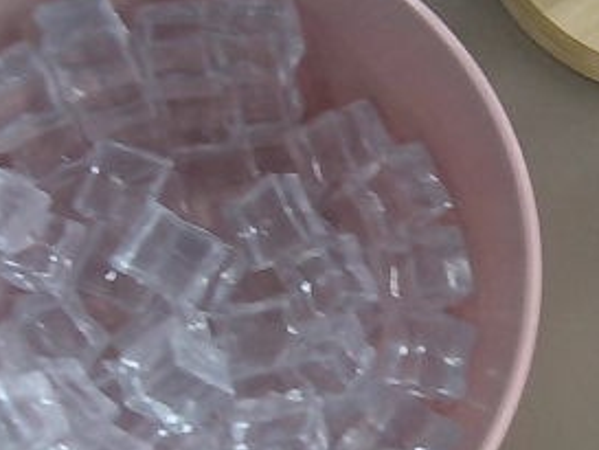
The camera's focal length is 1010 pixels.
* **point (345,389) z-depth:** 12.9 inches
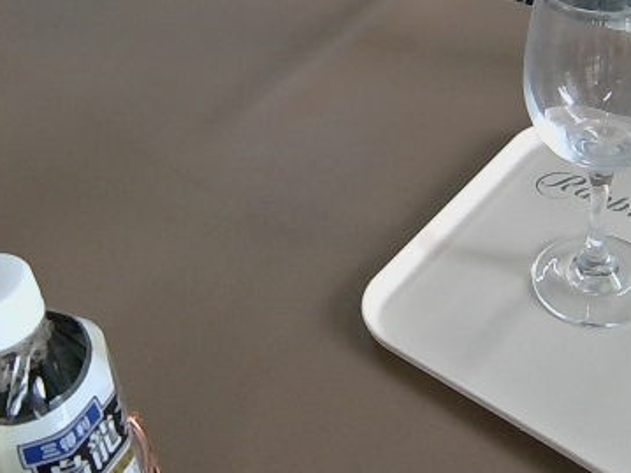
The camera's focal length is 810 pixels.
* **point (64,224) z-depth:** 23.6 inches
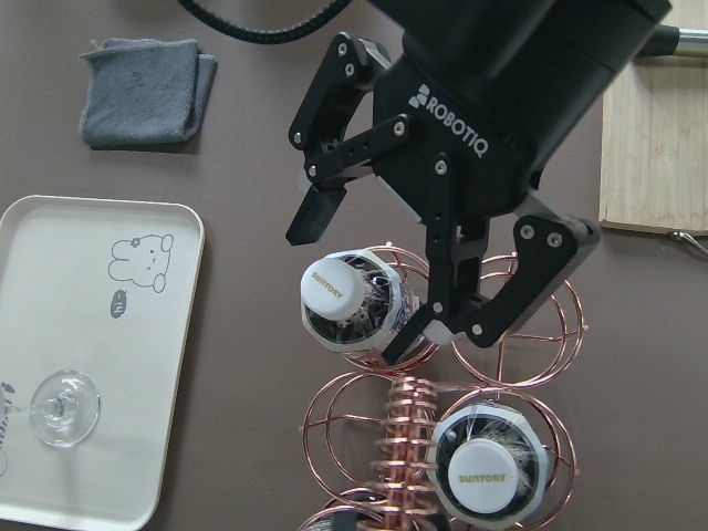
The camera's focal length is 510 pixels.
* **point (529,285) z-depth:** 7.0 inches
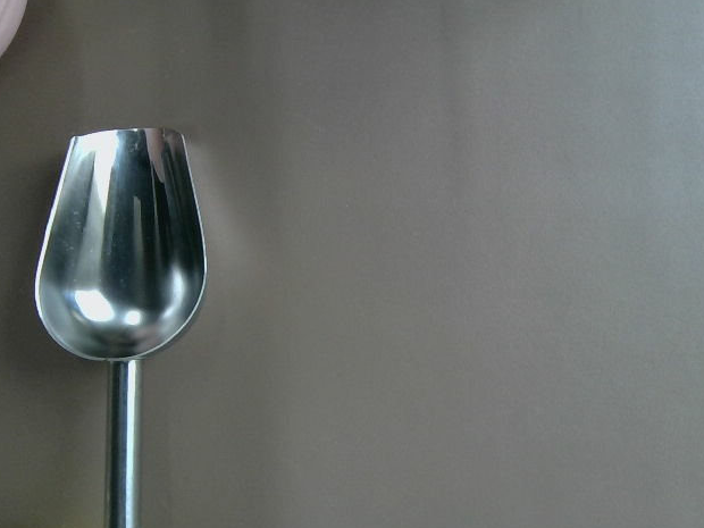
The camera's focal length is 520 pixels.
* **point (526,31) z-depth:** 13.4 inches
